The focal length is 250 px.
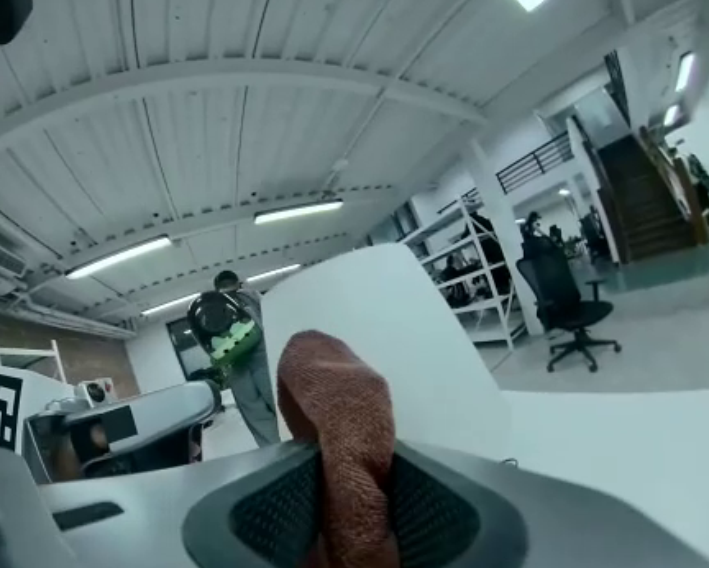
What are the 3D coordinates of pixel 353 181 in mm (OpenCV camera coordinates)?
(-13, -1545, 3668)

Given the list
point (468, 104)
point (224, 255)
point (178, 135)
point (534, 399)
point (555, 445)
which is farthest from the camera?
point (224, 255)

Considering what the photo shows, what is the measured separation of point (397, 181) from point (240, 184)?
256.2 cm

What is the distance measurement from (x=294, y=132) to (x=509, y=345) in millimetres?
3242

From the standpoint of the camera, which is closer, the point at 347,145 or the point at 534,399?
the point at 534,399

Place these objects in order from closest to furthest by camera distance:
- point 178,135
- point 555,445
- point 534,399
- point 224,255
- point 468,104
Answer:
point 555,445 < point 534,399 < point 178,135 < point 468,104 < point 224,255

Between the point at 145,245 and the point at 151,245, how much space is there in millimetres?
71

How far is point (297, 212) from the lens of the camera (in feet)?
10.15

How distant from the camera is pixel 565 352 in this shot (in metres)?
1.72

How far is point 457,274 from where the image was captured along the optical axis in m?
3.38

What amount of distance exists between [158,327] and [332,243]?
3927 millimetres

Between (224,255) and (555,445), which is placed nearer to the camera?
(555,445)

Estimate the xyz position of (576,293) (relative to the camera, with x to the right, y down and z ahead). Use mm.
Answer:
(1970, 20, 1778)

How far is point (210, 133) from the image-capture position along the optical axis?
184.7 cm

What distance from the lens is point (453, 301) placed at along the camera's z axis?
11.501 feet

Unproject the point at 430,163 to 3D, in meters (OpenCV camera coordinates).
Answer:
(1.118, -1.813, 3.507)

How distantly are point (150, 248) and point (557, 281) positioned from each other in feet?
13.26

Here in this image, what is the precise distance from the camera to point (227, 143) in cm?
204.5

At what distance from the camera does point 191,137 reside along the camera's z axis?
1770 mm

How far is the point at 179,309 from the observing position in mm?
4221

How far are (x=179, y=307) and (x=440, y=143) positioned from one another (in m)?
5.25

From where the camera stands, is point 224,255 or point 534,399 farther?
point 224,255

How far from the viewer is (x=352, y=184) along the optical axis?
3.76m
